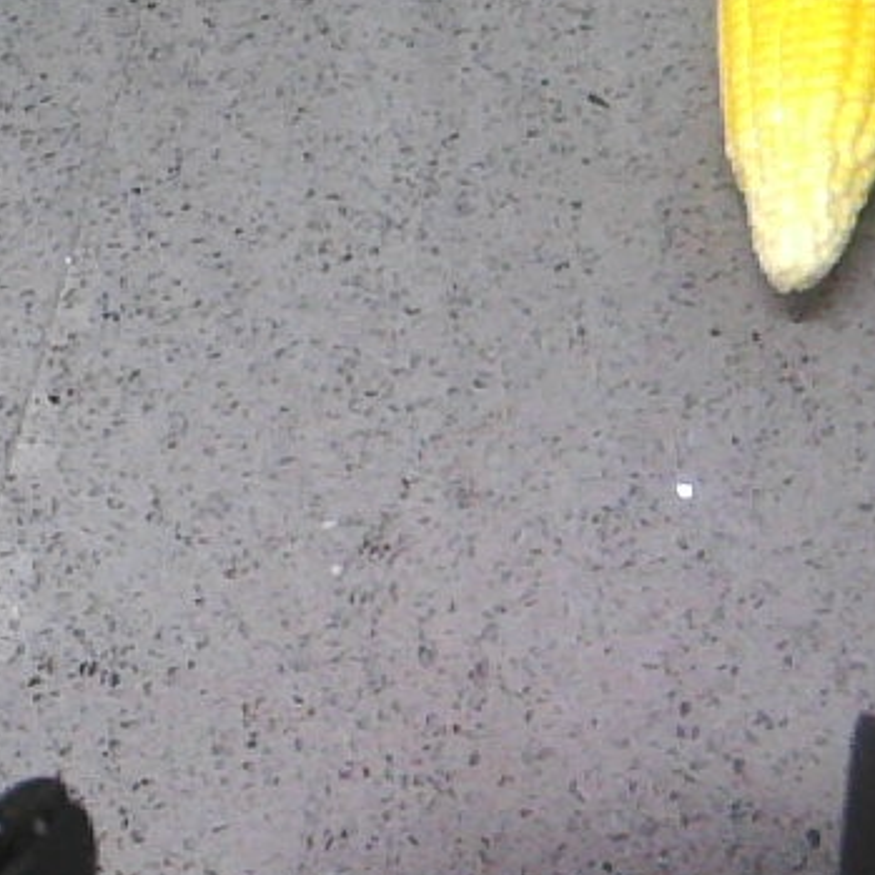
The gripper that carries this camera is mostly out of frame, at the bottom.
Left or right of the gripper: the corn?
Right.

Please report the distance between the lens and the corn.
~27.1 cm.

Is the corn higher or lower than the gripper's aim point in the wrist camera, and by what distance?
Up: 6.4 cm.

